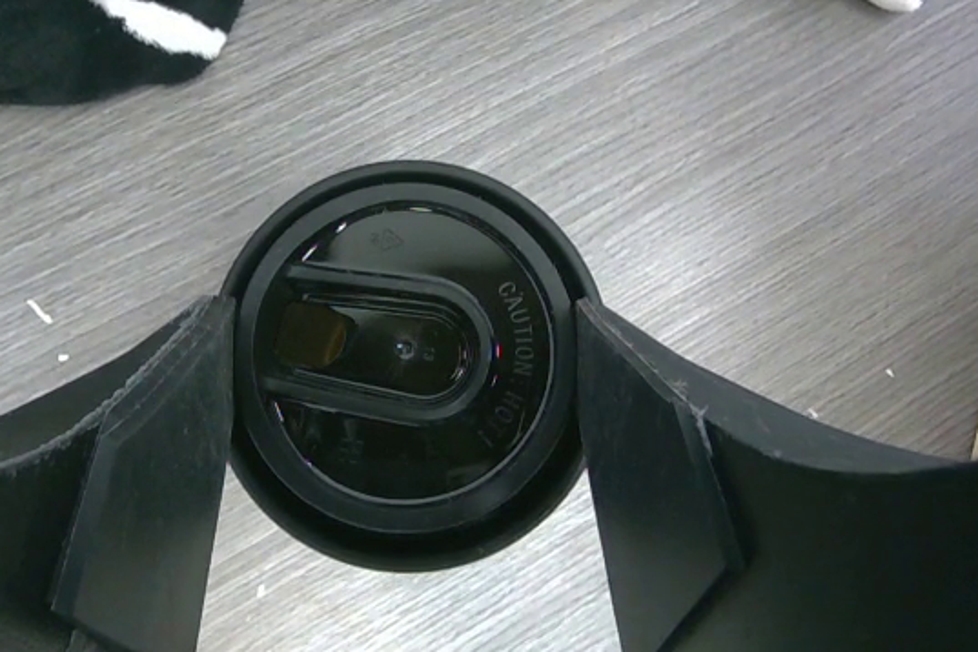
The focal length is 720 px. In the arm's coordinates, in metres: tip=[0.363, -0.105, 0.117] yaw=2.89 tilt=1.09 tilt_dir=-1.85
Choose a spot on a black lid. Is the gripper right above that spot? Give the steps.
Black lid: pixel (408, 439)
Going straight down, the gripper lands at: (408, 320)
Error right in the image ≈ 0.000 m
Error up in the image ≈ -0.024 m
Image right, in the arm's axes = (cos(yaw), sin(yaw)) = (cos(2.89), sin(2.89)) = (-0.969, 0.249)
Image up, in the arm's axes = (-sin(yaw), cos(yaw)) = (-0.249, -0.969)
Move = error right × image right + error up × image up = 0.000 × (-0.969, 0.249) + (-0.024) × (-0.249, -0.969) = (0.006, 0.023) m
Goal = tip + move = (0.363, -0.105) + (0.006, 0.023) = (0.369, -0.082) m
Length of the move = √(0.006² + 0.023²) = 0.024 m
Lined up (within 0.02 m)? 0.024 ≥ 0.02, so no
